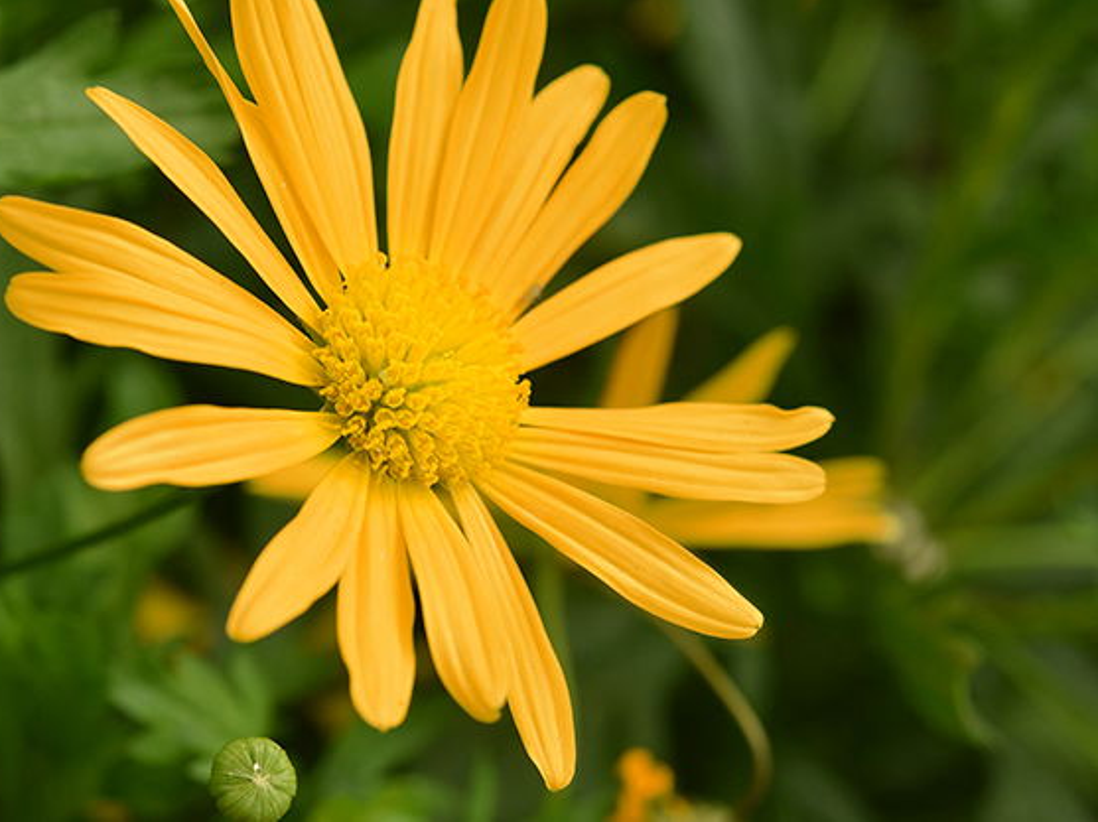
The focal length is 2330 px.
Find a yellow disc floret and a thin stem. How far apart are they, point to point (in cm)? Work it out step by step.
Yellow disc floret: at (420, 373), depth ≈ 16.9 cm
Thin stem: at (46, 556), depth ≈ 16.5 cm
Offset in the image plane ≈ 2.9 cm
Depth offset = 16.9 - 16.5 = 0.4 cm
Distance = √(offset in the image plane² + depth offset²) = √(2.9² + 0.4²) = 2.9 cm
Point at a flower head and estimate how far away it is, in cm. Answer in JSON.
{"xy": [418, 345], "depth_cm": 16.9}
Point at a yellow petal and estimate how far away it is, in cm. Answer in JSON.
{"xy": [140, 294], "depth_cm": 14.8}
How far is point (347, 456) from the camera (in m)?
0.163
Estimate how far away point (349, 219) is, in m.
0.168
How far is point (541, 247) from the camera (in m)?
0.175
